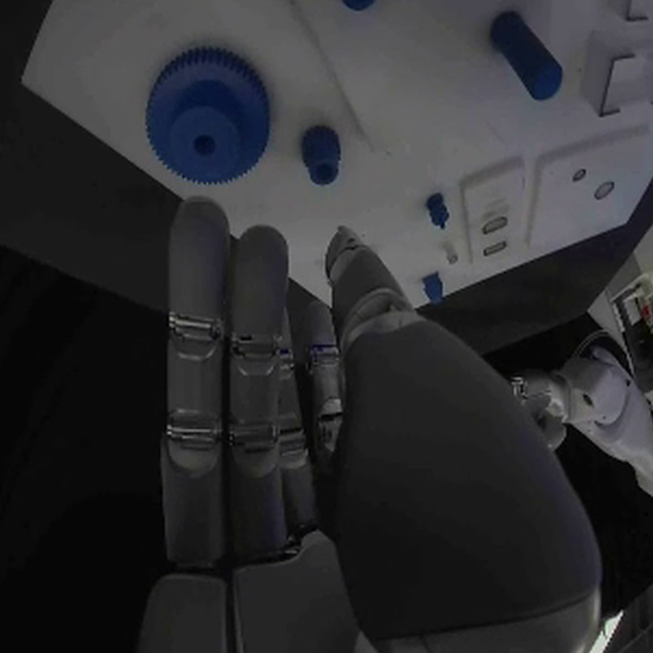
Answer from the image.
Need depth of point (296, 254) from the camera. I need it in mm. Leave out the unit.
=> 246
Tell me the distance from the camera to point (615, 207). I need it in mm. Leave out the unit.
=> 205
Has point (586, 120) got more than 300 mm of space between it and the camera? Answer yes or no.
=> no
From point (296, 254), how far is point (352, 144) (mm)? Leave out the unit.
=> 99
Give the 3D distance separating point (272, 159) and point (615, 207). I need it in mm. Leave out the unit.
=> 338
Less than 340 mm from the camera: is that where point (352, 144) is? Answer yes or no.
=> yes
Say the depth of point (272, 159). I need it in mm. Leave out the unit.
=> 165
From the viewpoint of this shot, is point (569, 124) under 300 mm away? Answer yes or no.
=> yes
